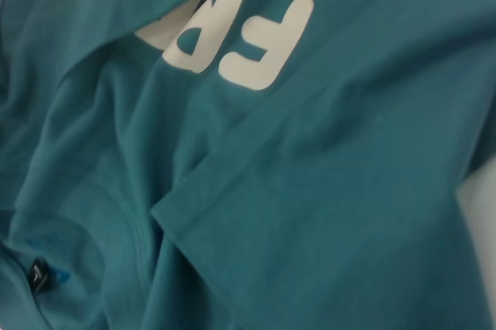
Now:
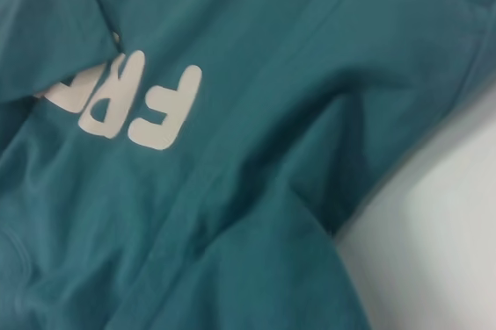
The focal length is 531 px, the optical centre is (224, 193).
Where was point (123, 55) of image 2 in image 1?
out of view
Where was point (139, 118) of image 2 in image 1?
[233, 53]
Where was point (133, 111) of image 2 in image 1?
[227, 43]
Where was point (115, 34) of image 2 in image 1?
out of view
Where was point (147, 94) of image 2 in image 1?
[244, 25]
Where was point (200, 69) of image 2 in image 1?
[311, 0]
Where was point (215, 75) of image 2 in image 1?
[330, 8]
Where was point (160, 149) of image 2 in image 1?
[256, 89]
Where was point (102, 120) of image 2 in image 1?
[190, 53]
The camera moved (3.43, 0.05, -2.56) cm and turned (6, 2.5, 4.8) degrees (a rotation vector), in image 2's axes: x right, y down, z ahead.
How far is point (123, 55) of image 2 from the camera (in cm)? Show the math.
Match in image 1: out of view, so can't triangulate
Depth ≈ 28.7 cm
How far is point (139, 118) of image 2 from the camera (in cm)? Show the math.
Match in image 1: (233, 53)
Lens distortion: small
With the camera's turn undone = (233, 53) rotated by (-6, -2.5, -4.8) degrees = (201, 112)
Shift in x = 201 - 139 = 62 px
Pixels from centre = 201 - 224 = -23 px
Depth = (focal length * move right - pixels from centre * move ahead) / shift = (531 * 3.43 - (-23) * (-2.56)) / 62 = (1821.33 - 58.88) / 62 = 1762.45 / 62 = 28.4 cm
